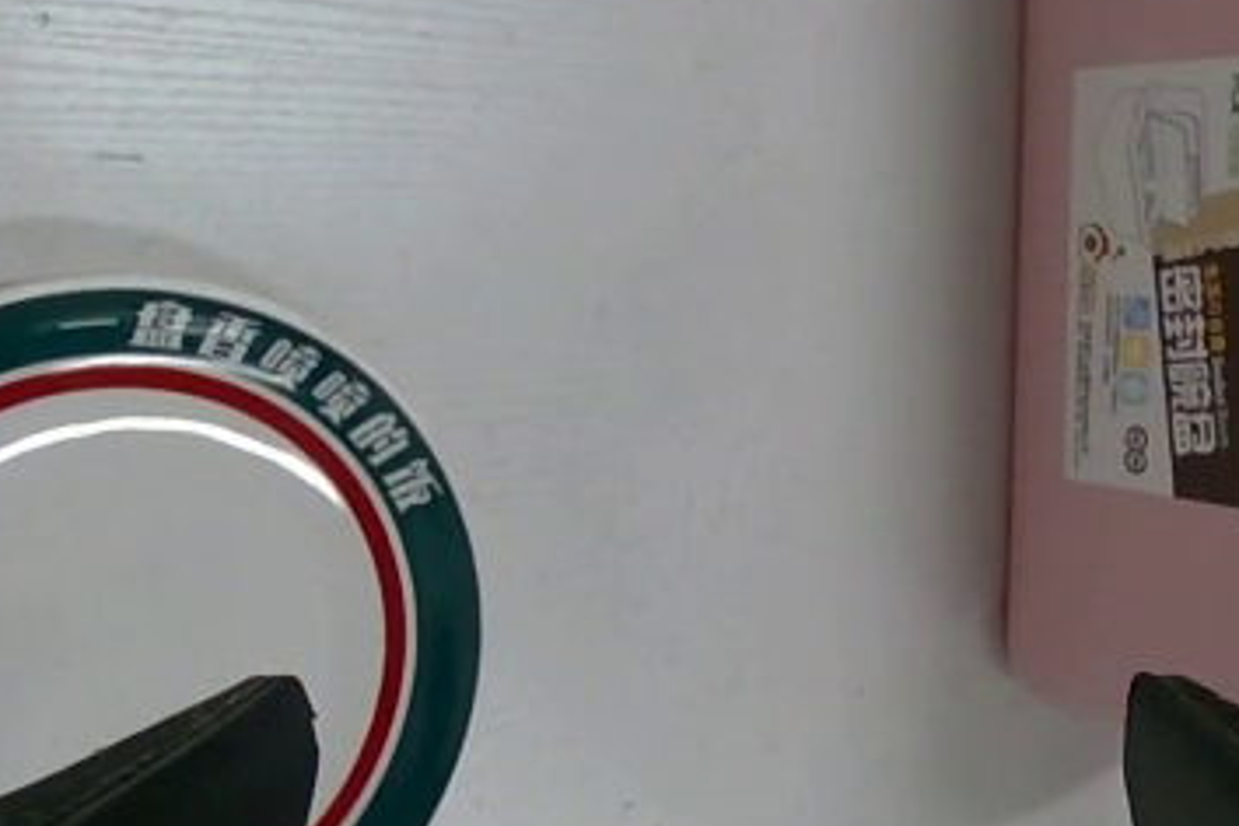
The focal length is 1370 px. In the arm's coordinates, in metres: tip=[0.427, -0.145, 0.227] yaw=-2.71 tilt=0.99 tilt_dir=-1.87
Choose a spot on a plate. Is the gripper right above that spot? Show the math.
Plate: at (71, 509)
Where the gripper would land: (46, 493)
Offset right in the image ≈ 0.005 m
Offset up in the image ≈ -0.004 m
Image right, in the arm's axes = (cos(yaw), sin(yaw)) = (cos(-2.71), sin(-2.71)) = (-0.908, -0.418)
Image up, in the arm's axes = (-sin(yaw), cos(yaw)) = (0.418, -0.908)
Move = offset right · image right + offset up · image up = 0.005 · (-0.908, -0.418) + (-0.004) · (0.418, -0.908) = (-0.006, 0.002) m
Target = tip + move = (0.427, -0.145) + (-0.006, 0.002) = (0.421, -0.143) m
Length of the move = √((-0.006)² + 0.002²) = 0.006 m
Lined up (within 0.02 m)? 0.006 < 0.02, so yes
